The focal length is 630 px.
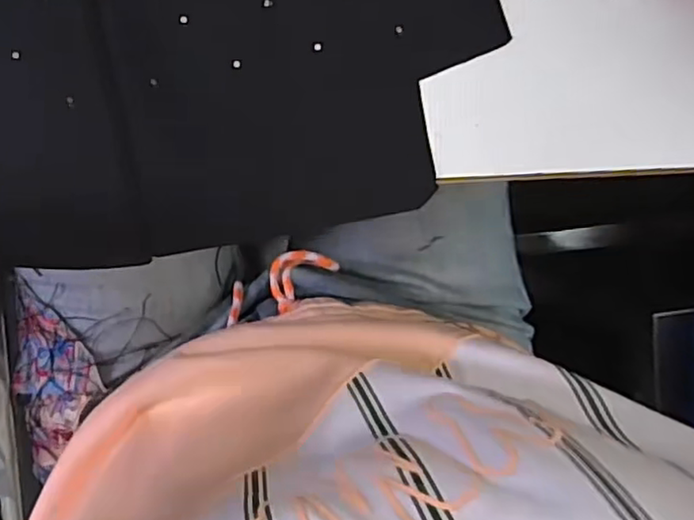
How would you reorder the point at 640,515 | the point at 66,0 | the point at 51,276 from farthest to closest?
the point at 51,276
the point at 640,515
the point at 66,0

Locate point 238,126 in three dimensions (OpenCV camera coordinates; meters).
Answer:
(-0.039, -0.049, 0.220)

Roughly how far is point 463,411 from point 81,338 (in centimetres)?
21.7

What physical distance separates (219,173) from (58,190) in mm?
58

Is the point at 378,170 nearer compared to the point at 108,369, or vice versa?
the point at 378,170

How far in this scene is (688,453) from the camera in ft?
0.95

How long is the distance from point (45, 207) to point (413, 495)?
153 mm

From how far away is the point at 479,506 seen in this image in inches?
8.49

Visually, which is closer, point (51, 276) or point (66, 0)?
point (66, 0)

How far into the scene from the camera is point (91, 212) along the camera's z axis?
210 millimetres

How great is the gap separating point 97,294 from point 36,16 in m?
0.19

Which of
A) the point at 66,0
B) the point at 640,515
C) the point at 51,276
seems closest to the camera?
the point at 66,0

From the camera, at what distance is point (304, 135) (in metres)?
0.23

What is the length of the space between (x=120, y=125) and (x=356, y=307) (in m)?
0.19

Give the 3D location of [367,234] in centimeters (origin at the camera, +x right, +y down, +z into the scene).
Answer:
(1.0, -2.0, 44.0)

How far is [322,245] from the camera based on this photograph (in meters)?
0.44

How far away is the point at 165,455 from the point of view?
289 mm

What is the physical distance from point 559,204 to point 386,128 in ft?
2.24

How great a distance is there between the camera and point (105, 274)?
1.132 feet

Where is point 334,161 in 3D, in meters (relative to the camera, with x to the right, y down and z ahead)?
(-0.006, -0.038, 0.234)

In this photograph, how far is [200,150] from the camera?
218 millimetres

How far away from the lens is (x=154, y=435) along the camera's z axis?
0.990ft

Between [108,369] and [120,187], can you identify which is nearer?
[120,187]
